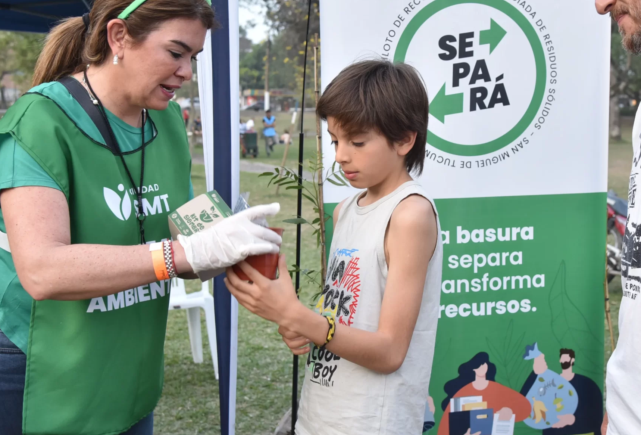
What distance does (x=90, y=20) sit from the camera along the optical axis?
1548 mm

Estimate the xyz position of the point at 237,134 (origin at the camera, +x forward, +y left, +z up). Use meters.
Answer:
(2.36, 0.29, 0.29)

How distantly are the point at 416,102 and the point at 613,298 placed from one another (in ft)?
18.4

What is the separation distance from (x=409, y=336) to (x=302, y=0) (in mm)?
13980

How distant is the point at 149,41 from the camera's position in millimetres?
1490

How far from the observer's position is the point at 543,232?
246 cm

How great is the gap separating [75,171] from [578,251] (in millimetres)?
1849

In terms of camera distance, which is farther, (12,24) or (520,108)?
(12,24)

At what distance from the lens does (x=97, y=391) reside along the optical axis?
4.83ft

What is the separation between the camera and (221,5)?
2356 mm

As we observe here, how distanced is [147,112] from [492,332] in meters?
1.46

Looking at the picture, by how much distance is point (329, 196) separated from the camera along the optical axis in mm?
2218

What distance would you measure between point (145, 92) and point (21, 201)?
37cm

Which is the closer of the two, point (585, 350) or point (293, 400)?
point (293, 400)

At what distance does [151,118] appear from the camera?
1687mm

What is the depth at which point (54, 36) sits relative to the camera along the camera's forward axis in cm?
164

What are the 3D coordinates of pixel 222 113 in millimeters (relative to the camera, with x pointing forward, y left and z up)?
(2402, 351, 375)

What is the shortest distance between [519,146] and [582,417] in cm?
105

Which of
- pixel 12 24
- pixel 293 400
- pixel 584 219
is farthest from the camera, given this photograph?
pixel 12 24

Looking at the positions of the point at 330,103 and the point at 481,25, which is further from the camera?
the point at 481,25

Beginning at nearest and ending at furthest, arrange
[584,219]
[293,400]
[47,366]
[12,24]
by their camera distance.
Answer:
[47,366] → [293,400] → [584,219] → [12,24]

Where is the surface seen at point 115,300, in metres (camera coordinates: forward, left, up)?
(1.48, 0.45, -0.18)

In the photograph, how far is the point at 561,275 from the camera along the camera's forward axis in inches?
97.9
